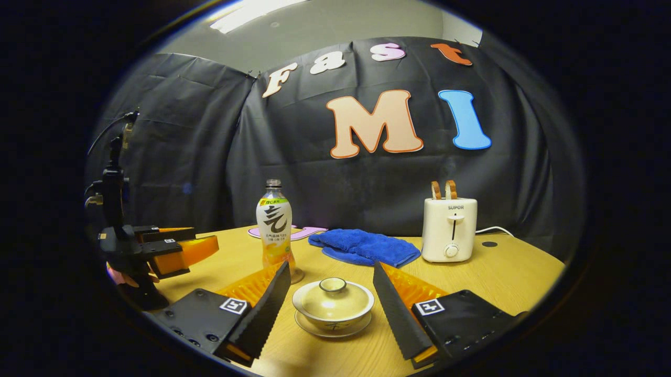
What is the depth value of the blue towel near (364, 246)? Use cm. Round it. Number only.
45
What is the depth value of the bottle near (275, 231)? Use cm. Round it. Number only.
26
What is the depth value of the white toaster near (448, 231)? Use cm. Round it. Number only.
32
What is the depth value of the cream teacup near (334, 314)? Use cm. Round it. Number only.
13
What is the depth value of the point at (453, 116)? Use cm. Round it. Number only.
50
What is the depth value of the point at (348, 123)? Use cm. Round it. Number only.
69
